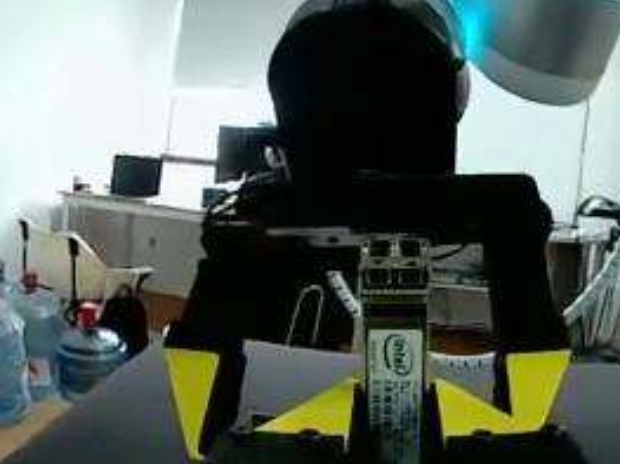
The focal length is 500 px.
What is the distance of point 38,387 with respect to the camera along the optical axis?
5.460 ft

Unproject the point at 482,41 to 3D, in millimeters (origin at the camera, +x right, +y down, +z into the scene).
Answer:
(108, -123, 287)

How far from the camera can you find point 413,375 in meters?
0.10

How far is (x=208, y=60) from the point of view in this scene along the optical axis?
306.1 cm

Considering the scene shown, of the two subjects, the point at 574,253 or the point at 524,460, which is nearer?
the point at 524,460

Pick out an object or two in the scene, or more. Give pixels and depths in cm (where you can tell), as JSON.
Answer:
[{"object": "tiny printed label", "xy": [394, 385], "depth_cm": 10.5}, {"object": "optical module", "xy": [394, 288]}]

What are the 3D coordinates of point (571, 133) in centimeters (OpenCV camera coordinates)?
(158.1, -59.7, 267.5)

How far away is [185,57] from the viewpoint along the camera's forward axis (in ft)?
10.13

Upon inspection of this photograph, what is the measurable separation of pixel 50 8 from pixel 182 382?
274.6 cm

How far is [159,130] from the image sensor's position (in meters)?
3.18

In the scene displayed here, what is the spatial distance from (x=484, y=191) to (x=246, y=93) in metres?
3.02

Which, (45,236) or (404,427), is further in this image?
(45,236)

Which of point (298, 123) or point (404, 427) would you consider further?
point (298, 123)

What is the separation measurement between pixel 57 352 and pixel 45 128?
1448mm

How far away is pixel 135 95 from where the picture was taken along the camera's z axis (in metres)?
3.18

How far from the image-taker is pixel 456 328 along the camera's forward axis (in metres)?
2.85

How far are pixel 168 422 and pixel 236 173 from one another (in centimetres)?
241.2

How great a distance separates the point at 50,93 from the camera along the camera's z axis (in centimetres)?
236.6
